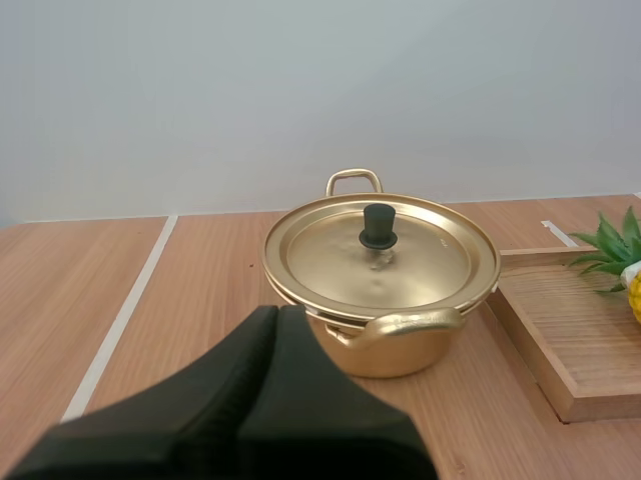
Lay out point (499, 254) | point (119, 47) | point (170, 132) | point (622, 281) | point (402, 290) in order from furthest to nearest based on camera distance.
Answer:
1. point (170, 132)
2. point (119, 47)
3. point (622, 281)
4. point (499, 254)
5. point (402, 290)

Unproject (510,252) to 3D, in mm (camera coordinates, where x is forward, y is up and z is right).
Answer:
(365, -13, 172)

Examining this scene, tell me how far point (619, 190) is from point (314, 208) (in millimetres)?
440

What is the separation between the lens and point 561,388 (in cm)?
24.4

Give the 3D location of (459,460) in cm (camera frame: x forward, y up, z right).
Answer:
(22.4, -12.9, 7.6)

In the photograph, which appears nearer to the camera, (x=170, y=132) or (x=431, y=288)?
(x=431, y=288)

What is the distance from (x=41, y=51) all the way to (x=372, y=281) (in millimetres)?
393

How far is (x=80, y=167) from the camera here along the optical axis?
1.445 ft

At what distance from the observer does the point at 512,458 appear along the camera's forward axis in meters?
0.225

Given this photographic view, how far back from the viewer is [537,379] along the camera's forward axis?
0.883 feet

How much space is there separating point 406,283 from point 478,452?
108mm

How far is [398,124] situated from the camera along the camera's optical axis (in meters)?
0.445

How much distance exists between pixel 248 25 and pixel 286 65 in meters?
0.051

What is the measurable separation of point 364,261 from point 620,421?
0.190 m

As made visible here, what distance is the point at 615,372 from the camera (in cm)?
26.5

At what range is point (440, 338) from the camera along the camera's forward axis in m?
0.241

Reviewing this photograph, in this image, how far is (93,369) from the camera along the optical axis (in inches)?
11.05

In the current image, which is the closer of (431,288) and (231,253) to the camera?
(431,288)

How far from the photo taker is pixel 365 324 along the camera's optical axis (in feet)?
0.718

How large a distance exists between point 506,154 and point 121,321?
0.454m

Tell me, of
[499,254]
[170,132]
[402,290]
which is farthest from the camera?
[170,132]

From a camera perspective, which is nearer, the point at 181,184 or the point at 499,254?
the point at 499,254

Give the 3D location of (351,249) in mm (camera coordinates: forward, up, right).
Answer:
(283, -8, 17)
